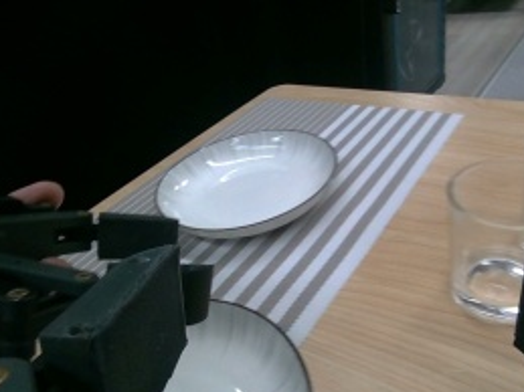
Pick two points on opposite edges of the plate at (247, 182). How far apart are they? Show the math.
Physical span ≈ 17.5 cm
Opposite edges: (160, 209), (337, 159)
Apparent span = √((337 - 160)² + (209 - 159)²) = 184 px
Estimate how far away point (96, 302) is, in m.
0.070
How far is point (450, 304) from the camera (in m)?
0.305
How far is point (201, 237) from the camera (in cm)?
38.5
